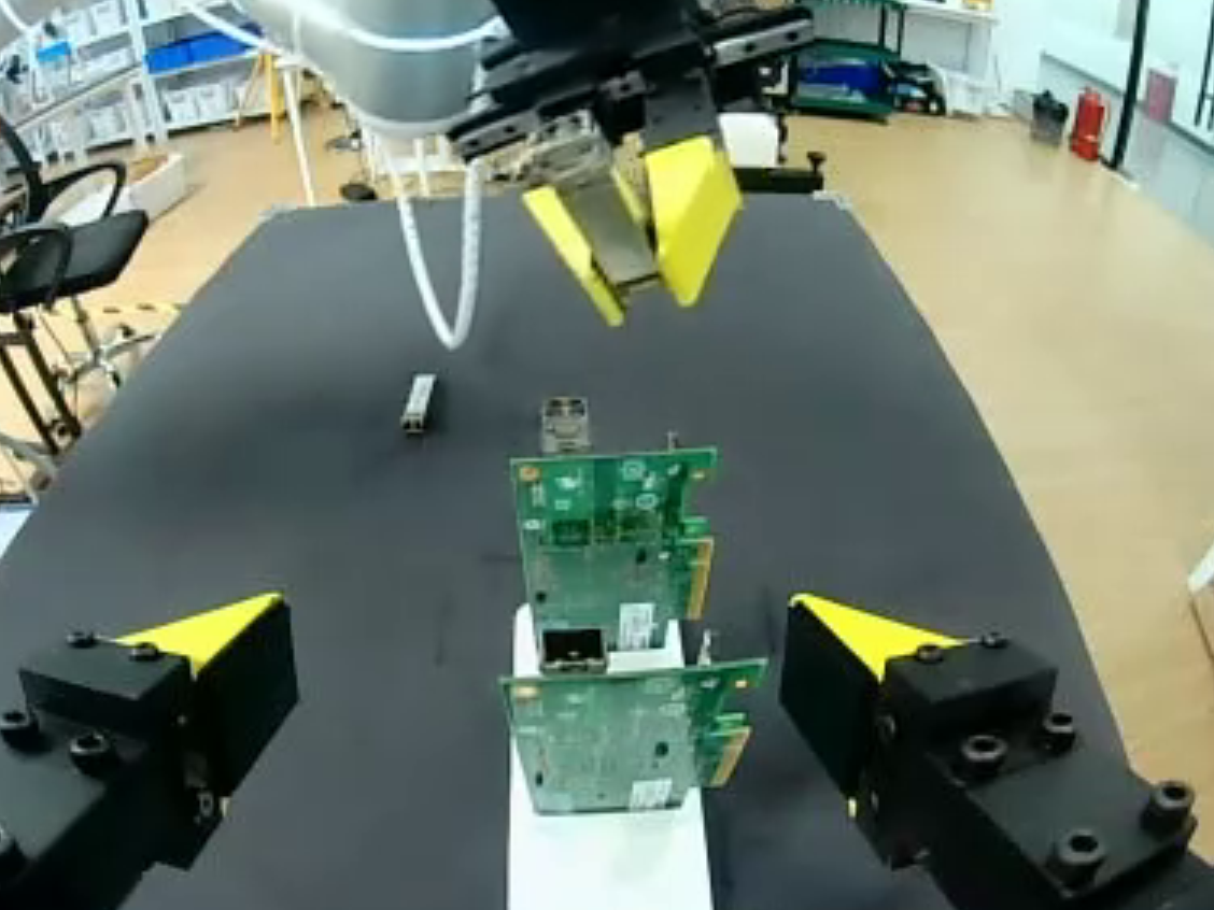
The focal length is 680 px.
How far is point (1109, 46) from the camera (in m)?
2.889
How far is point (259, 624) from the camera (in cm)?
9.2
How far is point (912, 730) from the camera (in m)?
0.060
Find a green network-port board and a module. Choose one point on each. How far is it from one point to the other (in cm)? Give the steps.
Green network-port board: at (618, 559), depth ≈ 23.9 cm
Module: at (640, 737), depth ≈ 17.2 cm
Difference across the image ≈ 3.5 cm
Depth difference = 23.9 - 17.2 = 6.7 cm
Total distance = √(difference across the image² + depth difference²) = √(3.5² + 6.7²) = 7.6 cm
